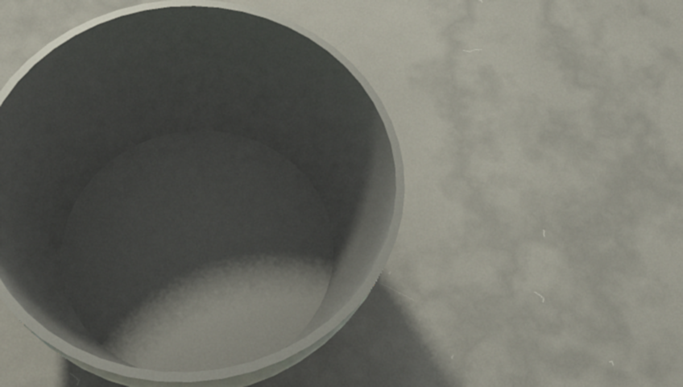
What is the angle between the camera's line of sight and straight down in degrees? 28
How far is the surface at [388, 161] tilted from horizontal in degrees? 87
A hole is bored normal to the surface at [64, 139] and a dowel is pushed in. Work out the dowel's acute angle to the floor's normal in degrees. 74
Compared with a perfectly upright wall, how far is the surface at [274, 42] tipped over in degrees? 6
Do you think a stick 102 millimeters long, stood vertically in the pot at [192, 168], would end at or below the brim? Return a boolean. False
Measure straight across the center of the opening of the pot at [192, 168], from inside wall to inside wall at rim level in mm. 121
